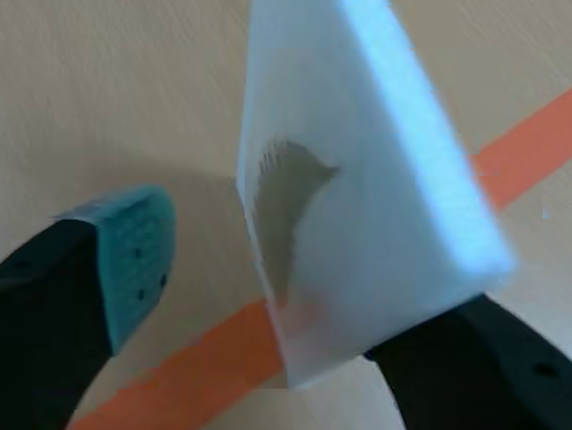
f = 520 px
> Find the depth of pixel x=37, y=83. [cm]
Roughly 17.8 cm.
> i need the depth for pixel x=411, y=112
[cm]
Roughly 6.1 cm.
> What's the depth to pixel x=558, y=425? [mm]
Roughly 47 mm.
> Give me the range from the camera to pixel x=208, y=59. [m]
Roughly 0.188 m.
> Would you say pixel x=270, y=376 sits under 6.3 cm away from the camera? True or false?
False.
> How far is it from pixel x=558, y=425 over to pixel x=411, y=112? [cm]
Roughly 3.6 cm.
